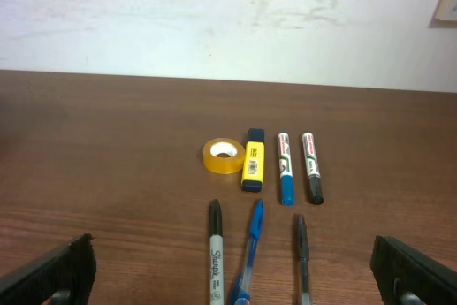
Input: To grab the blue pen at x=249, y=247, do I steer left or right?
Output: right
Input: Tell me how far the end effector's fingertips are from the thin dark pen at x=300, y=253. (Unit: cm) No need to be exact. Digits only.
Output: 20
Input: Left/right offset of the black pen at x=214, y=253 with respect to the end effector, in cm? No need to be exact.
Output: 2 to the left
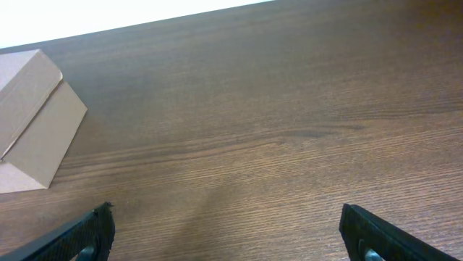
Input: To grab the container at x=32, y=123, do I steer left or right?
Output: left
